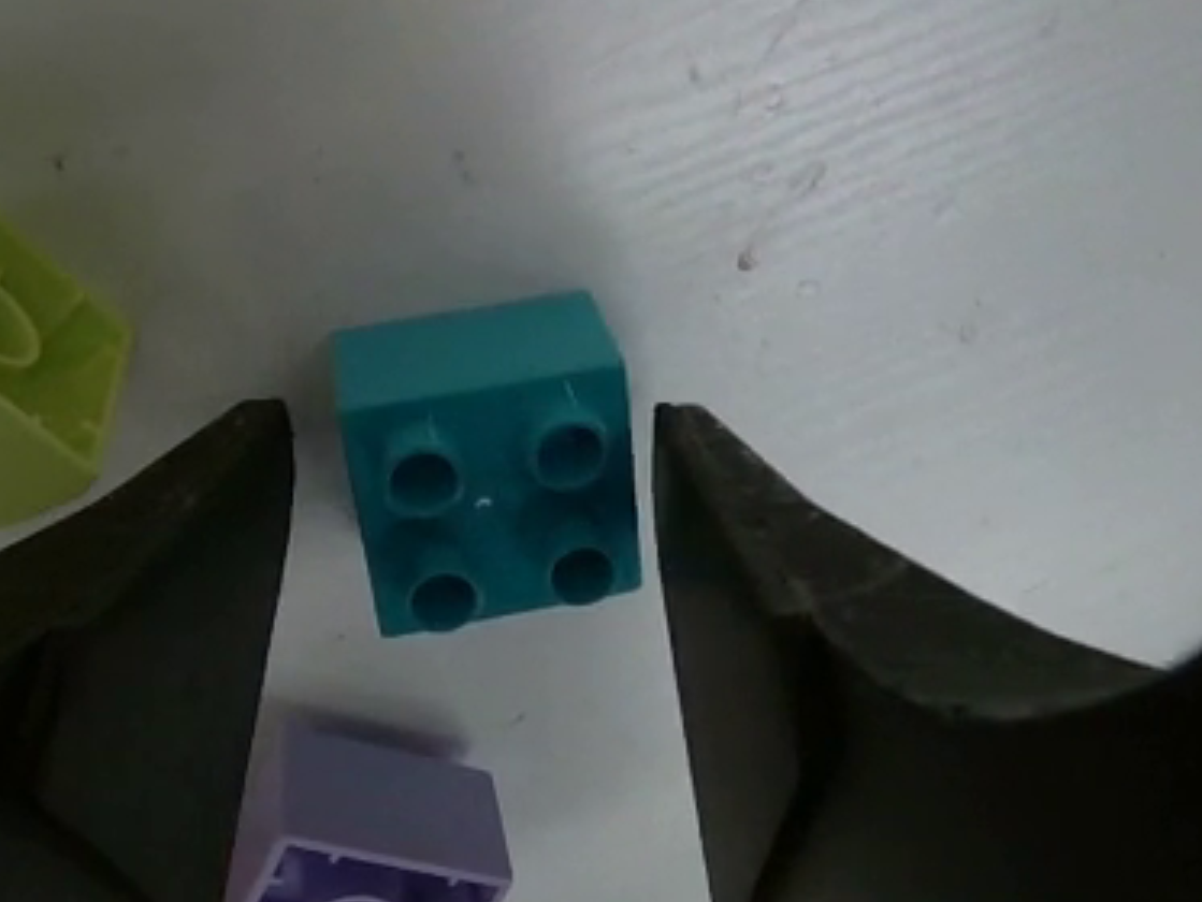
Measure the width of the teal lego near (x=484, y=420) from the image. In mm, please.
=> approx. 31 mm
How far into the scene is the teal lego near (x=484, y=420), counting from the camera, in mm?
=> approx. 134 mm
